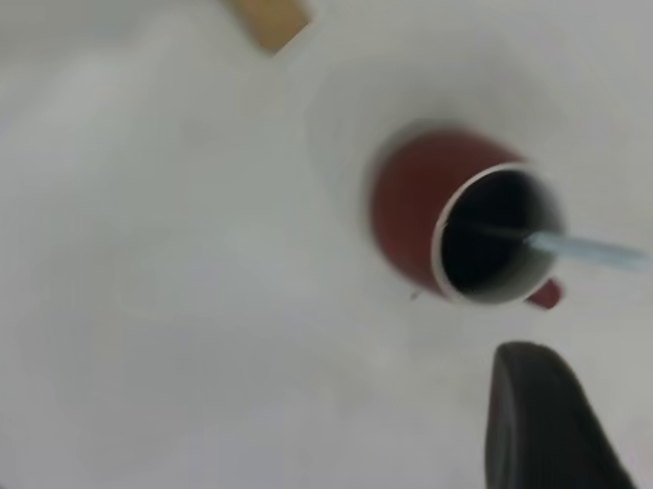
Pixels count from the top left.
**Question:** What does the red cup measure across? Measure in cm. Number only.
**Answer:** 11

